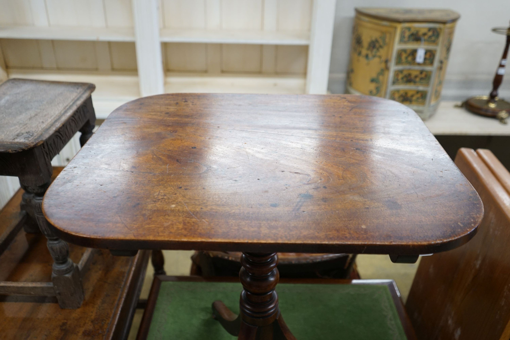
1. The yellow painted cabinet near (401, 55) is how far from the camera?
2.27 metres
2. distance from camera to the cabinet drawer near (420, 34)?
2.23 metres
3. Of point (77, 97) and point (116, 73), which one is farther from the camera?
point (116, 73)
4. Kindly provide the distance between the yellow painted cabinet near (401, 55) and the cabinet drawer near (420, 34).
0.10 metres
